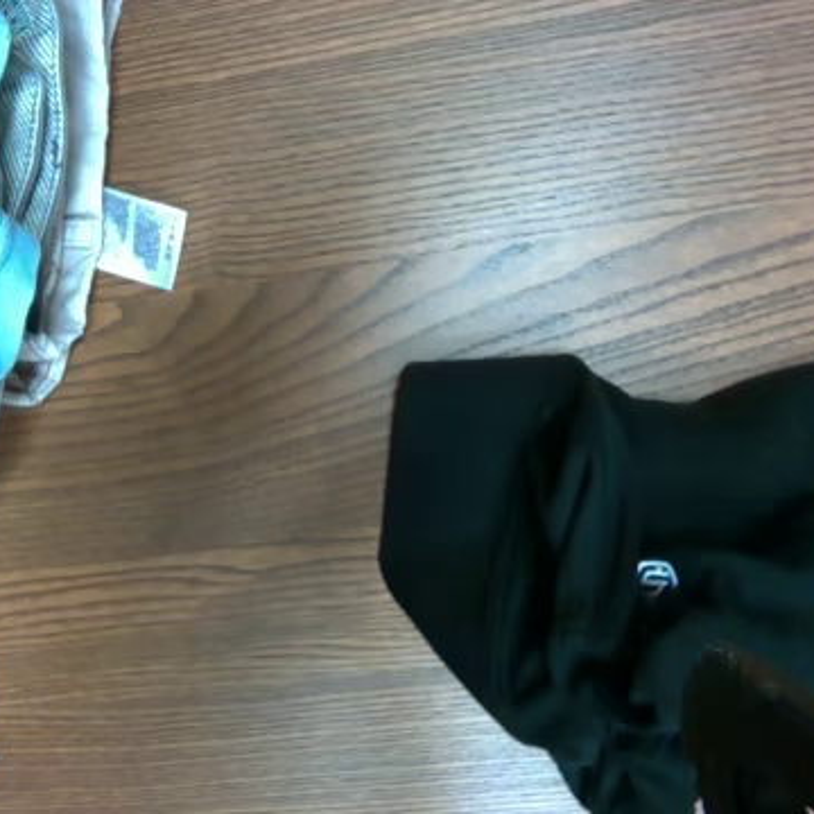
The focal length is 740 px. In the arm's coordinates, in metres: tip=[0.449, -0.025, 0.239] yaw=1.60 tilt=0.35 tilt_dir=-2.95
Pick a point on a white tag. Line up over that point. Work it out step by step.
White tag: pixel (145, 224)
Going straight down, the gripper lands at: (371, 424)
Gap right in the image: about -0.101 m
Gap up in the image: about 0.089 m
Image right, in the arm's axes = (cos(yaw), sin(yaw)) = (cos(1.60), sin(1.60)) = (-0.029, 1.000)
Image up, in the arm's axes = (-sin(yaw), cos(yaw)) = (-1.000, -0.029)
Move = gap right * image right + gap up * image up = -0.101 * (-0.029, 1.000) + 0.089 * (-1.000, -0.029) = (-0.086, -0.104) m
Goal = tip + move = (0.449, -0.025) + (-0.086, -0.104) = (0.363, -0.129) m
Length of the move = sqrt((-0.086)^2 + (-0.104)^2) = 0.135 m
Lined up before the move (within 0.02 m)? 0.135 >= 0.02, so no
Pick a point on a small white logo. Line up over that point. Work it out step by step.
Small white logo: pixel (659, 577)
Going straight down, the gripper lands at: (371, 424)
Gap right in the image: about 0.108 m
Gap up in the image: about -0.046 m
Image right, in the arm's axes = (cos(yaw), sin(yaw)) = (cos(1.60), sin(1.60)) = (-0.029, 1.000)
Image up, in the arm's axes = (-sin(yaw), cos(yaw)) = (-1.000, -0.029)
Move = gap right * image right + gap up * image up = 0.108 * (-0.029, 1.000) + (-0.046) * (-1.000, -0.029) = (0.043, 0.109) m
Goal = tip + move = (0.449, -0.025) + (0.043, 0.109) = (0.492, 0.084) m
Length of the move = sqrt(0.043^2 + 0.109^2) = 0.117 m
Lined up before the move (within 0.02 m)? 0.117 >= 0.02, so no
